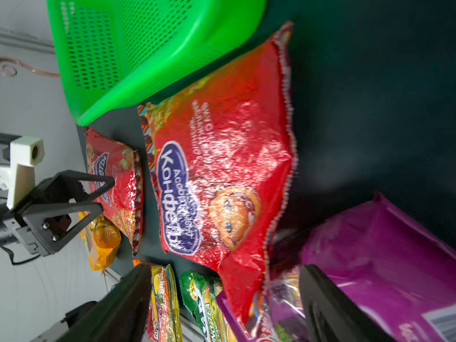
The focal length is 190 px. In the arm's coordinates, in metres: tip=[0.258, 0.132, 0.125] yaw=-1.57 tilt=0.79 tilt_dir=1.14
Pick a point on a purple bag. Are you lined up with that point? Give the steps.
Purple bag: pixel (410, 282)
Where the gripper would land if lowered vertically: (305, 209)
Error right in the picture ≈ 0.069 m
Error up in the picture ≈ 0.001 m
Picture right, in the arm's axes = (cos(yaw), sin(yaw)) = (cos(-1.57), sin(-1.57)) = (0.001, -1.000)
Picture up, in the arm's axes = (-sin(yaw), cos(yaw)) = (1.000, 0.001)
Move = error right × picture right + error up × picture up = 0.069 × (0.001, -1.000) + 0.001 × (1.000, 0.001) = (0.001, -0.069) m
New position = tip + move = (0.258, 0.132) + (0.001, -0.069) = (0.259, 0.063) m
Distance to move = √(0.001² + (-0.069)²) = 0.069 m
Lined up (within 0.02 m)? 0.069 ≥ 0.02, so no
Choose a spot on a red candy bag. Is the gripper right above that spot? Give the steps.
Red candy bag: pixel (220, 139)
Where the gripper would land if lowered vertically: (305, 209)
Error right in the picture ≈ -0.062 m
Error up in the picture ≈ 0.061 m
Picture right, in the arm's axes = (cos(yaw), sin(yaw)) = (cos(-1.57), sin(-1.57)) = (0.001, -1.000)
Picture up, in the arm's axes = (-sin(yaw), cos(yaw)) = (1.000, 0.001)
Move = error right × picture right + error up × picture up = -0.062 × (0.001, -1.000) + 0.061 × (1.000, 0.001) = (0.061, 0.062) m
New position = tip + move = (0.258, 0.132) + (0.061, 0.062) = (0.319, 0.194) m
Distance to move = √(0.061² + 0.062²) = 0.087 m
Lined up (within 0.02 m)? 0.087 ≥ 0.02, so no
